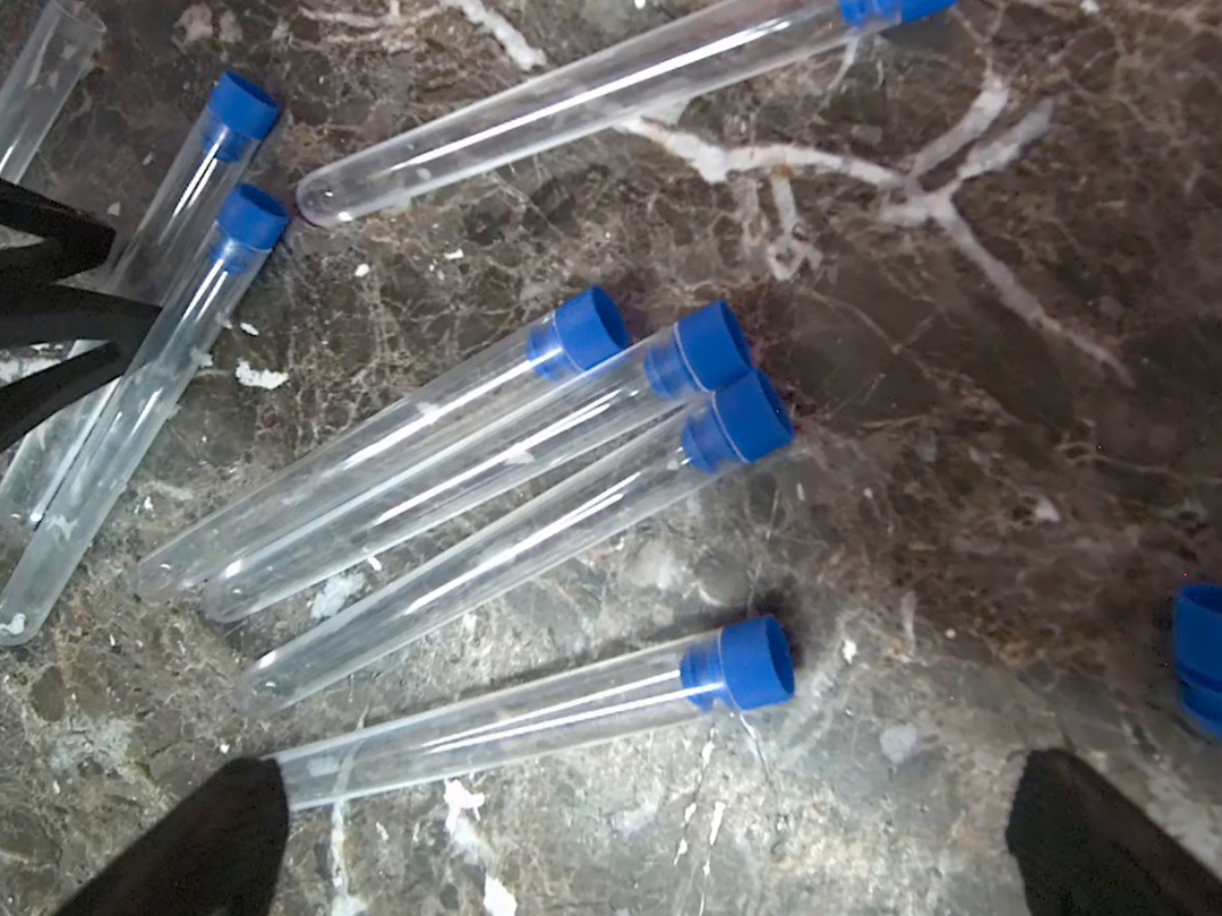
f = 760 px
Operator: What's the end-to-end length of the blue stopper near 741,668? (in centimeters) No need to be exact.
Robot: 2
